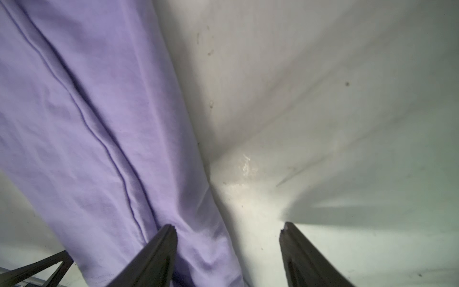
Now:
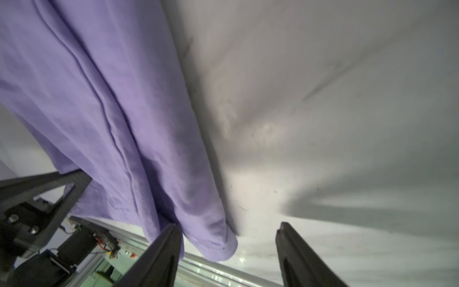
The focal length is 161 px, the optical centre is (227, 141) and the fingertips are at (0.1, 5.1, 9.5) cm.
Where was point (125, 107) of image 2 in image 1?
[145, 183]
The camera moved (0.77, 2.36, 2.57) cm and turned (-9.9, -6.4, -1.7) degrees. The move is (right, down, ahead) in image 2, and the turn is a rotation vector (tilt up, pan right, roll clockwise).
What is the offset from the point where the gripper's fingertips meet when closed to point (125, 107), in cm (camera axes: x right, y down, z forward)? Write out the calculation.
In image 1: (145, 183)
Lens distortion: small, but non-square pixels can throw off triangulation
Depth by eye ≈ 8.6 cm
Right of the camera = (x - centre x) · depth / focal length = (125 - 227) · 8.6 / 161 = -5.4 cm
Down from the camera = (y - centre y) · depth / focal length = (107 - 141) · 8.6 / 161 = -1.8 cm
From the fingertips = (right, down, depth) - fingertips = (-5.4, -1.8, 8.6) - (0.1, 5.1, 9.5) = (-5.5, -6.9, -0.9) cm
If I closed now, would that point be between the fingertips? no
